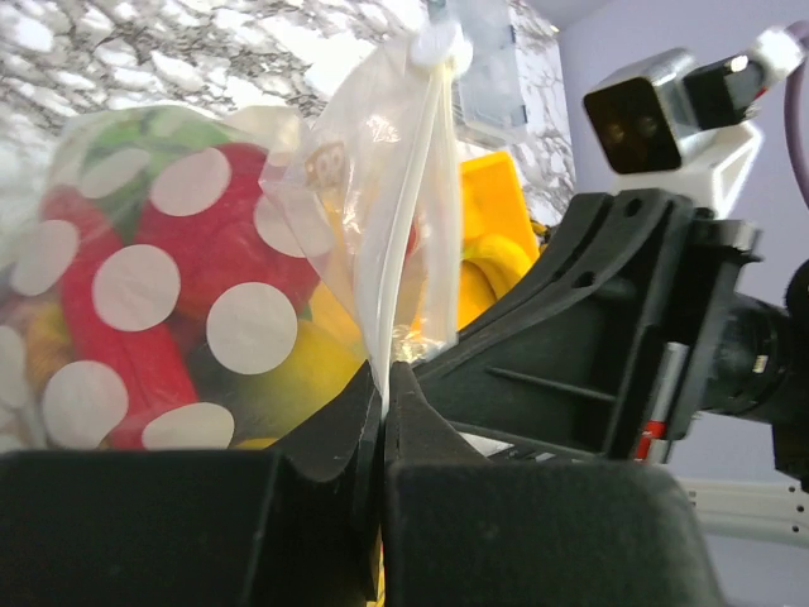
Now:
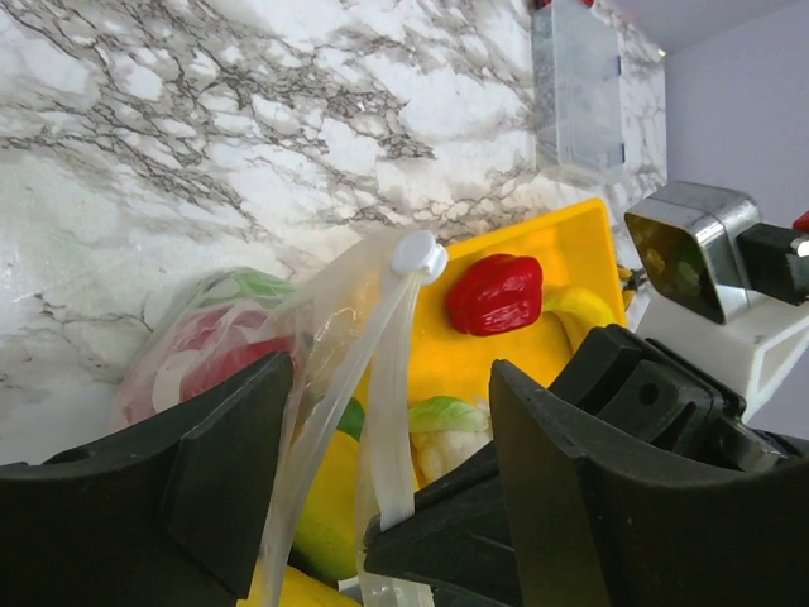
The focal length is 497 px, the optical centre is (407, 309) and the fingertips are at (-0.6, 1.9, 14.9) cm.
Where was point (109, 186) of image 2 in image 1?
[5, 135]
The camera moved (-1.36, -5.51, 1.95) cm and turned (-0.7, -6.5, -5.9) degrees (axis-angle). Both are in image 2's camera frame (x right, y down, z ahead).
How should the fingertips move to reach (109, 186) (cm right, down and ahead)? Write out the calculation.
In image 1: (5, 135)
Lens distortion: small
Corrected for the turn = (5, 135) rotated by (0.7, 6.5, 5.9) degrees = (107, 107)
Disparity in y = 107 - 186 = -79 px
Pixels from centre = 107 - 309 = -202 px
Depth = (focal length * move down - pixels from centre * move ahead) / disparity = (497 * (-5.51) - (-202) * 1.95) / (-79) = (-2738.47 - (-393.9)) / (-79) = -2344.57 / (-79) = 29.7 cm
Right of the camera ~ -18.1 cm
Down from the camera ~ -7.4 cm
Offset = (right, down, depth) - fingertips = (-18.1, -7.4, 29.7) - (-0.6, 1.9, 14.9) = (-17.5, -9.3, 14.8) cm
Between the fingers? no
